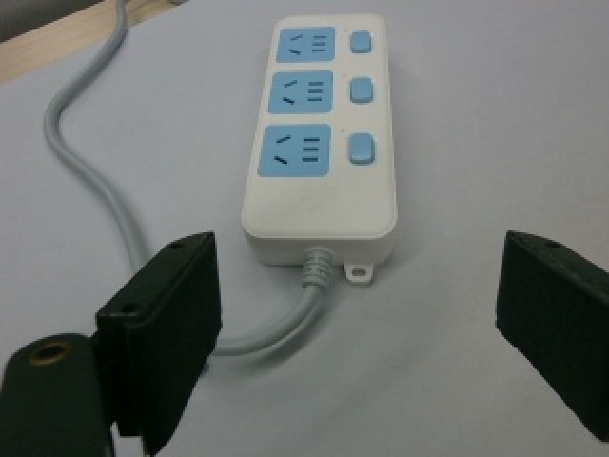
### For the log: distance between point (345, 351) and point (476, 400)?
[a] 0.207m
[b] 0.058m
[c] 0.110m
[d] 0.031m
[b]

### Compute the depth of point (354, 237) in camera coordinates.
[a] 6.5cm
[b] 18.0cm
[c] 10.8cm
[b]

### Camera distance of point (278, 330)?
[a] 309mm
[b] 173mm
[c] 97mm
[b]

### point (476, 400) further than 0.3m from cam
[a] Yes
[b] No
[b]

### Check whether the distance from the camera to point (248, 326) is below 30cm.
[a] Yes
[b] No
[a]

